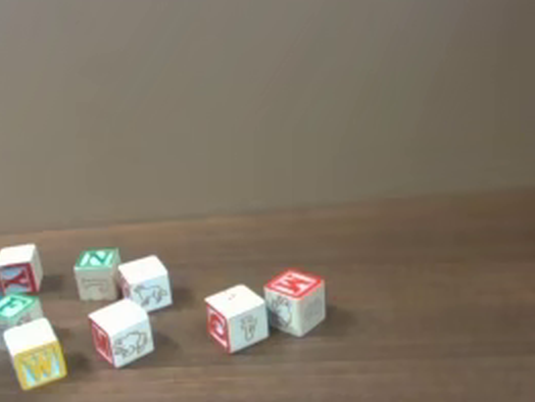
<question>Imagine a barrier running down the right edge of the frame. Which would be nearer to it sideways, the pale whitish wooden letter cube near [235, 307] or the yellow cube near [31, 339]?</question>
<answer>The pale whitish wooden letter cube</answer>
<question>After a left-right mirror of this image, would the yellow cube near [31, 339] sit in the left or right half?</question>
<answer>Right</answer>
